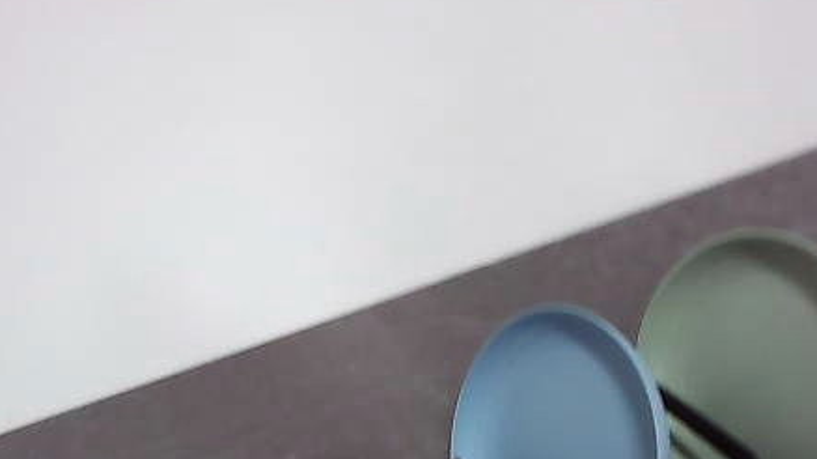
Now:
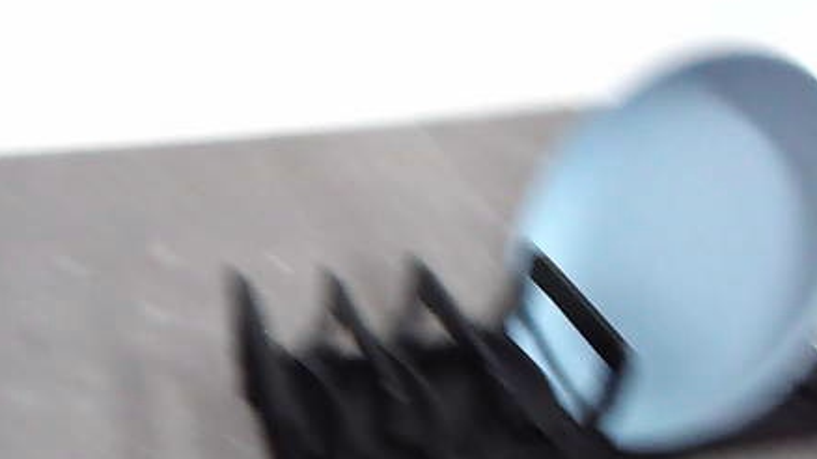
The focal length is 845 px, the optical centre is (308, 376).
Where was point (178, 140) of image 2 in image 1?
[172, 375]
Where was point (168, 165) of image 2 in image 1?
[168, 402]
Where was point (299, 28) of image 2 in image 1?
[249, 266]
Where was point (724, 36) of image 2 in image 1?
[608, 169]
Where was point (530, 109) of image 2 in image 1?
[457, 272]
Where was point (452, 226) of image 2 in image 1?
[405, 411]
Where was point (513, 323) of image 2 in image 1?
out of view
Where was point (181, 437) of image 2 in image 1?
out of view
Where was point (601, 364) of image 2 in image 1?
out of view
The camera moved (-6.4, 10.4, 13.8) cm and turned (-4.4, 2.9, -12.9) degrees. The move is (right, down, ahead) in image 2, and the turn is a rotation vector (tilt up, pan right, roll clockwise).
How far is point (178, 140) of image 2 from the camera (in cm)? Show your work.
Match in image 1: (172, 375)
Lens distortion: small
Without the rotation = (172, 375) rotated by (4.4, -2.9, 12.9) degrees = (138, 275)
Parallax in y = 275 − 140 = 135 px
Pixels from centre = 275 − 376 = -101 px
Depth = (focal length × move down − pixels from centre × move ahead) / parallax = (845 × 10.4 − (-101) × 13.8) / 135 = (8788 − (-1393.8)) / 135 = 10181.8 / 135 = 75.4 cm
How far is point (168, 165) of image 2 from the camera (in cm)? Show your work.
Match in image 1: (168, 402)
Lens distortion: small
Without the rotation = (168, 402) rotated by (4.4, -2.9, 12.9) degrees = (129, 300)
Parallax in y = 300 − 165 = 135 px
Pixels from centre = 300 − 376 = -76 px
Depth = (focal length × move down − pixels from centre × move ahead) / parallax = (845 × 10.4 − (-76) × 13.8) / 135 = (8788 − (-1048.8)) / 135 = 9836.8 / 135 = 72.9 cm
